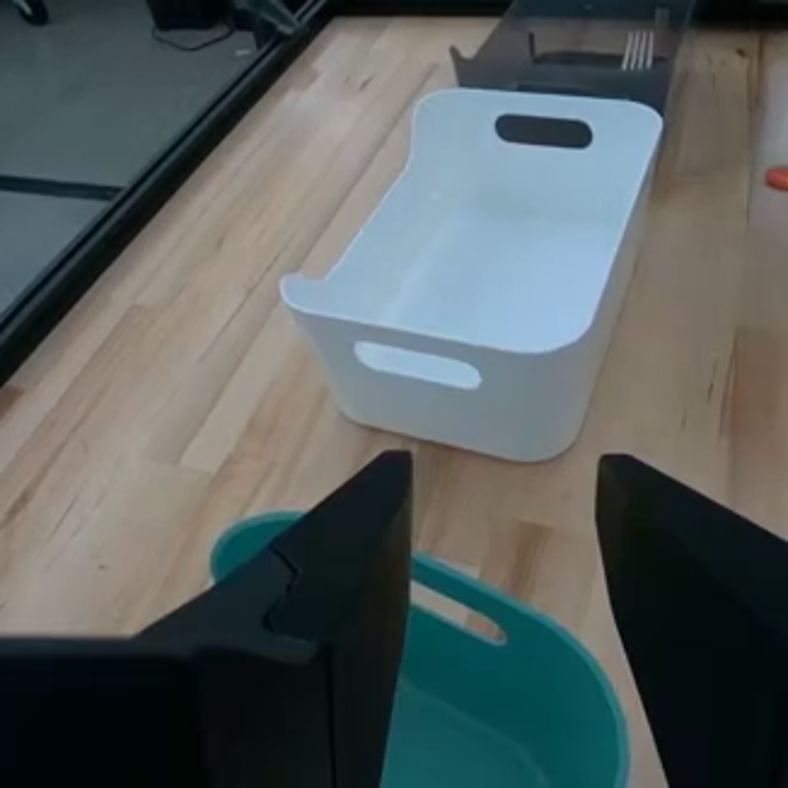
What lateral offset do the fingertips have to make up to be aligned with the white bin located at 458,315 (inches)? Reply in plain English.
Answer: It comes to 0.2 inches left.
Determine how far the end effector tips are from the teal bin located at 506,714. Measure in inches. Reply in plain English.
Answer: 7.3 inches away.
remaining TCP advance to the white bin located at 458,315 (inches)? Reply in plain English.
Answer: 12.6 inches along the approach axis.
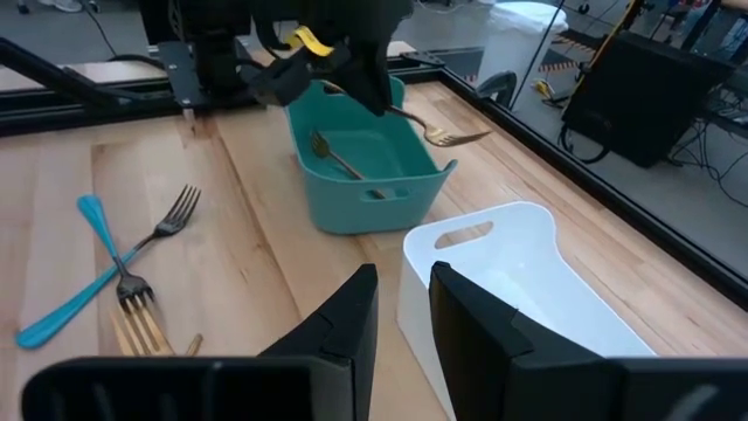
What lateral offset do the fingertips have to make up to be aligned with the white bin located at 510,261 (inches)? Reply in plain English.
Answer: It comes to 4.6 inches right.
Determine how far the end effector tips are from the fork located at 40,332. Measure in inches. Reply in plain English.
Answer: 11.6 inches away.
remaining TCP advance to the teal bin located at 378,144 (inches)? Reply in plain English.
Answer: 15.5 inches along the approach axis.
